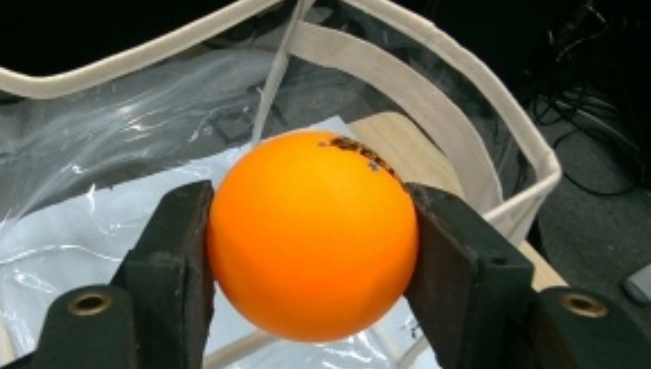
Relative to the camera, pixel (559, 124) sits at a depth of 171.9 centimeters.
Comparing how far pixel (413, 30) and pixel (397, 354) are from the camera, the farther is pixel (397, 354).
Relative to the camera, pixel (282, 365) sits at a depth of 34.5 centimeters.
Of pixel (503, 46) and pixel (507, 284), the one nearer the lens is pixel (507, 284).
Pixel (492, 313) is at a depth of 7.4 centimeters.
A string stretched from pixel (413, 30) to pixel (282, 365) would measure 23.8 centimeters.
distance from pixel (559, 124) to pixel (503, 46) is roughly 35.8 centimeters
